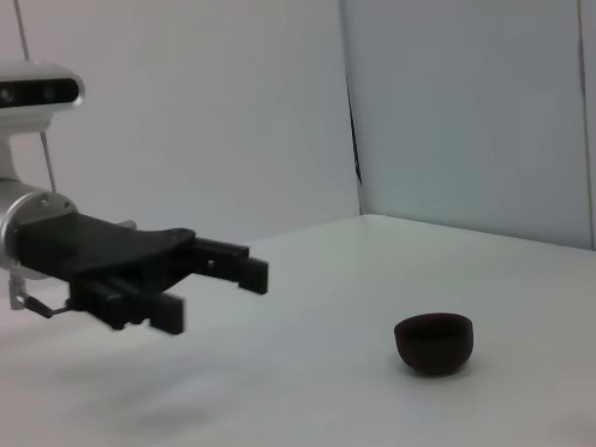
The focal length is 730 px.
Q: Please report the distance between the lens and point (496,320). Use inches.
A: about 23.7in
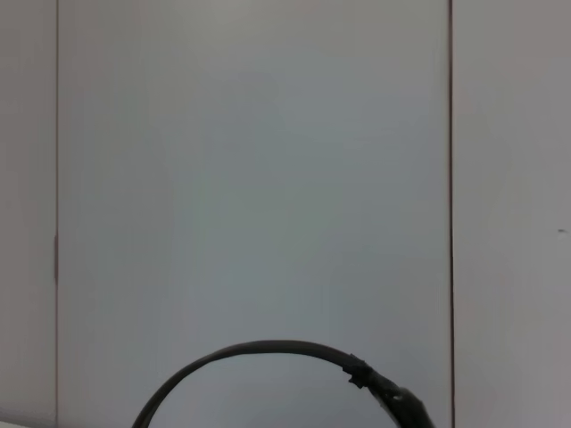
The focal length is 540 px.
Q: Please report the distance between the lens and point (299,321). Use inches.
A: about 18.5in
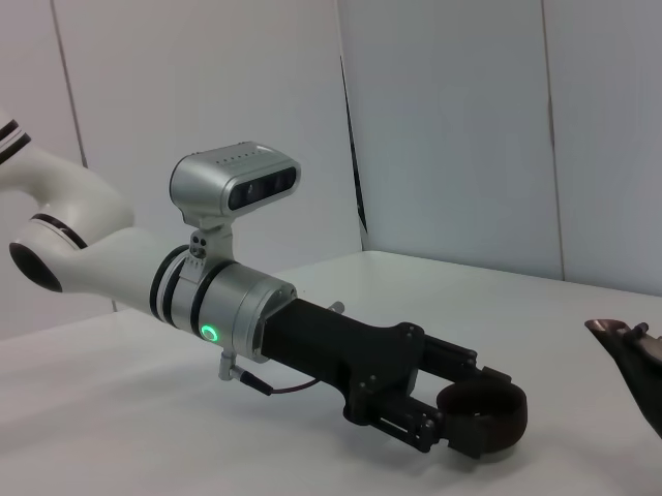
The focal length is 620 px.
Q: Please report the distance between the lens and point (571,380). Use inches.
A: about 19.9in
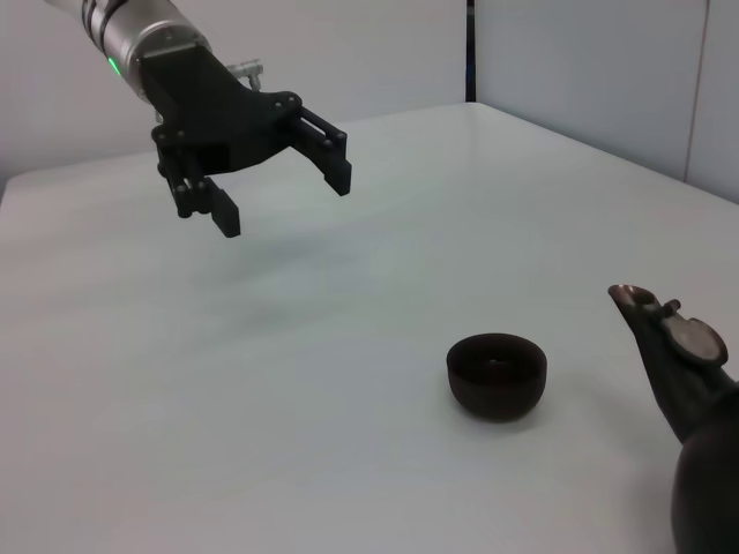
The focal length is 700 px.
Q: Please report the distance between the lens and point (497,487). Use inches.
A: about 13.8in
